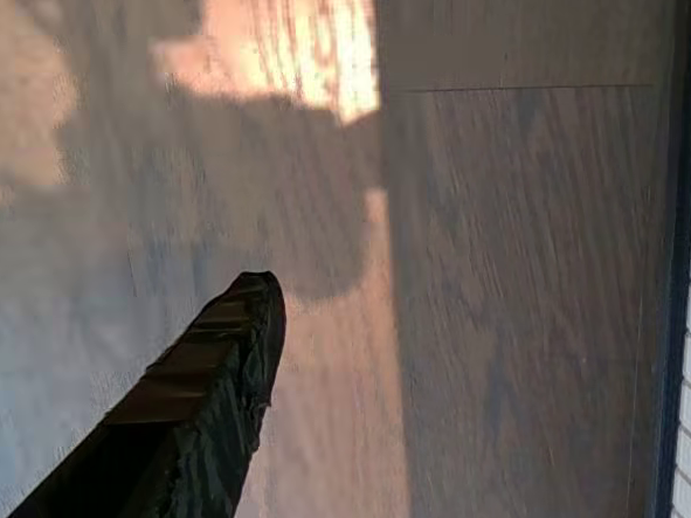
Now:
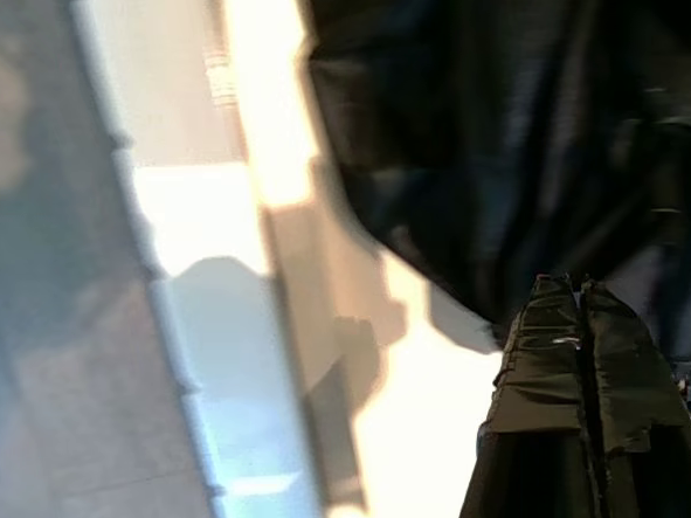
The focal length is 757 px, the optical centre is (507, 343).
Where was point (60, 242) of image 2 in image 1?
out of view
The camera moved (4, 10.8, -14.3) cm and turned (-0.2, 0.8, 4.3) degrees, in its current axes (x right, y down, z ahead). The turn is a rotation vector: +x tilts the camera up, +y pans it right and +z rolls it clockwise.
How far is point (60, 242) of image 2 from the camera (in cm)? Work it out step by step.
Match in image 1: out of view, so can't triangulate
Estimated depth ≈ 48.3 cm
